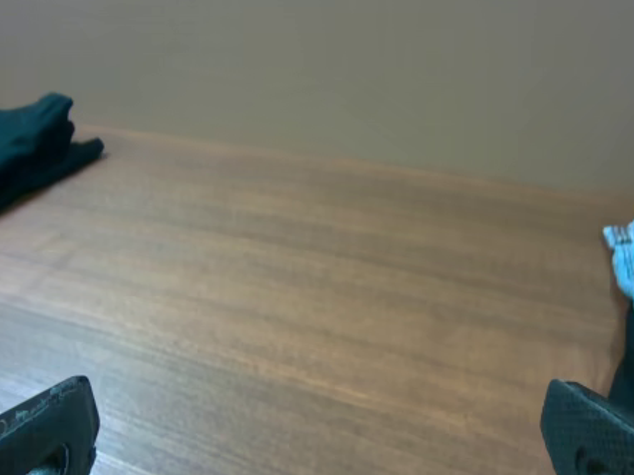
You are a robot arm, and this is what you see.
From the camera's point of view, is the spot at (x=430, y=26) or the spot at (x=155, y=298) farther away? the spot at (x=430, y=26)
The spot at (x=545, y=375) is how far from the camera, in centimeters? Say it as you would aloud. thirty-one centimetres
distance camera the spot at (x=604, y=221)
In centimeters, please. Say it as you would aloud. forty-eight centimetres
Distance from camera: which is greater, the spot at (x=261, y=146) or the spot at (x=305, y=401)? the spot at (x=261, y=146)
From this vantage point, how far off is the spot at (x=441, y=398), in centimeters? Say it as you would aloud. twenty-nine centimetres
